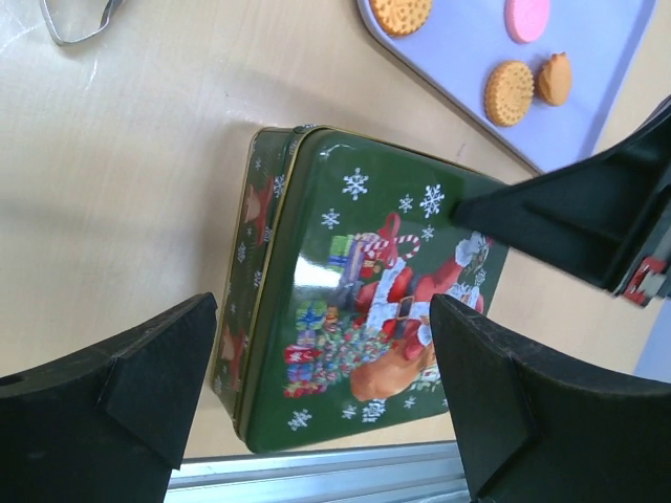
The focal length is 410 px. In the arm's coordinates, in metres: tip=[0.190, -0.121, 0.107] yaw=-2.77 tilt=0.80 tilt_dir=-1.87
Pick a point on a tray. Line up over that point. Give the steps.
Tray: pixel (462, 42)
Going straight down, the gripper lands at: (265, 264)
Error right in the picture ≈ 0.176 m
Error up in the picture ≈ 0.118 m
Picture right, in the arm's axes = (cos(yaw), sin(yaw)) = (cos(-2.77), sin(-2.77)) = (-0.932, -0.363)
Picture up, in the arm's axes = (-sin(yaw), cos(yaw)) = (0.363, -0.932)
Move = error right × picture right + error up × picture up = 0.176 × (-0.932, -0.363) + 0.118 × (0.363, -0.932) = (-0.121, -0.174) m
Target = tip + move = (0.190, -0.121) + (-0.121, -0.174) = (0.069, -0.295) m
Length of the move = √((-0.121)² + (-0.174)²) = 0.212 m
Lined up before the move (within 0.02 m)? 0.212 ≥ 0.02, so no
